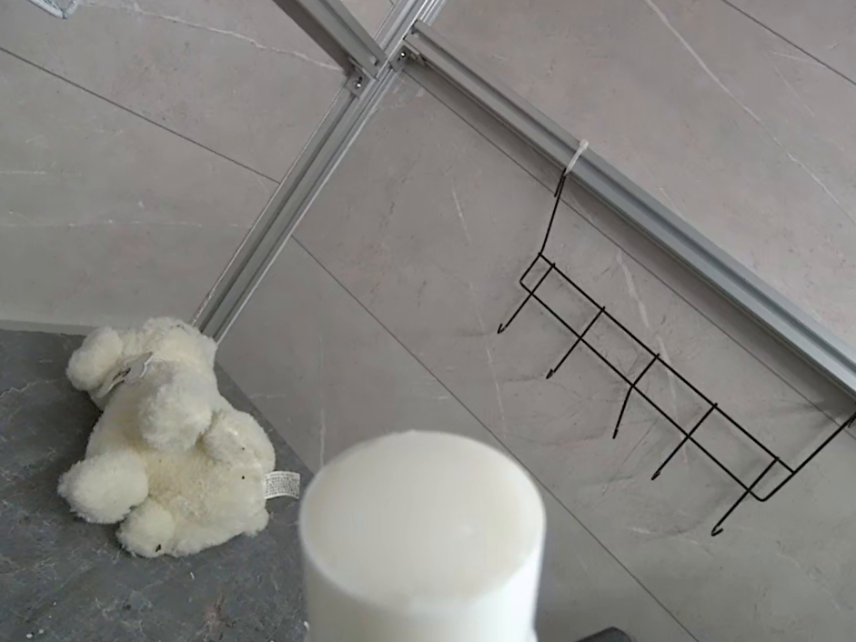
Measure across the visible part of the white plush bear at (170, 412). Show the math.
Actual size ≈ 20.4 cm
Edge pixels: (160, 554), (178, 320)
Apparent size = √((178 - 160)² + (554 - 320)²) = 235 px
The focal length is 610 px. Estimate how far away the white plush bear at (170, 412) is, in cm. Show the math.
Distance = focal length × actual size / apparent size = 610 × 20.4 / 235 = 53.0 cm
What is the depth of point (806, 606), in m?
0.614
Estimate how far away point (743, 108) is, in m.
0.644
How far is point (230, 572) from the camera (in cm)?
53.4
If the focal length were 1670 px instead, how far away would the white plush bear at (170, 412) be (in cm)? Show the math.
Distance = focal length × actual size / apparent size = 1670 × 20.4 / 235 = 145.0 cm
